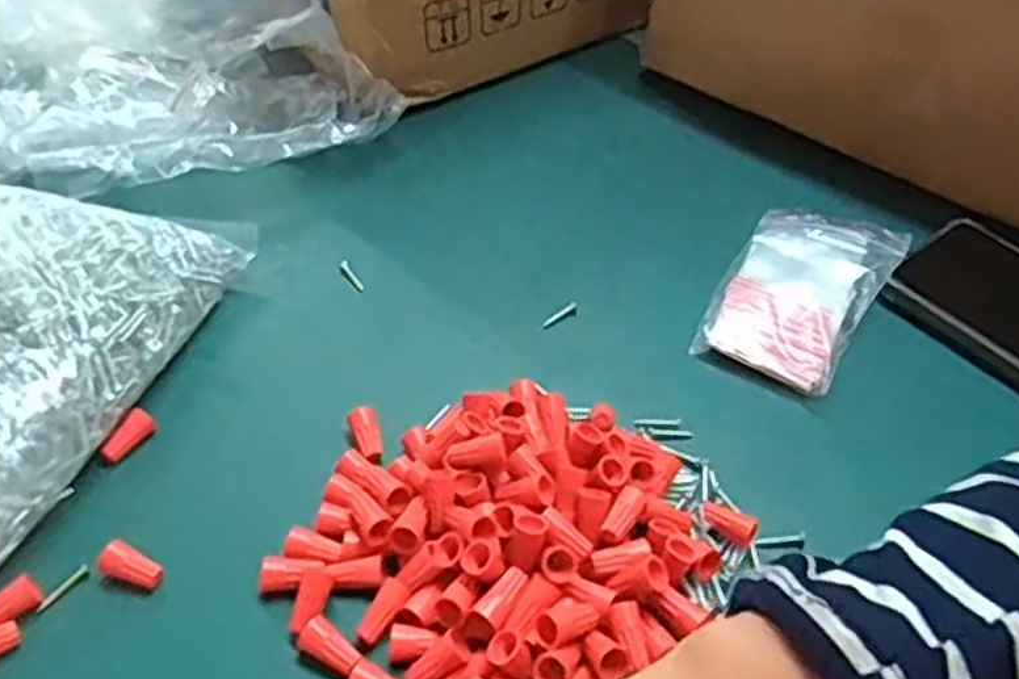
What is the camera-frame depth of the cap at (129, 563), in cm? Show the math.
Opposite edges: (100, 552), (157, 588)
Actual span parallel to the image plane: about 2.5 cm
Span in pixels = sqrt((157 - 100)^2 + (588 - 552)^2) = 67 px
Focal length: about 920 px
Depth = focal length * actual span / span in pixels = 920 * 2.5 / 67 = 34.3 cm
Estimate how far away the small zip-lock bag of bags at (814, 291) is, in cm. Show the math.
Opposite edges: (858, 221), (767, 379)
Actual span parallel to the image plane: about 9.0 cm
Span in pixels = sqrt((858 - 767)^2 + (379 - 221)^2) = 182 px
Depth = focal length * actual span / span in pixels = 920 * 9.0 / 182 = 45.5 cm
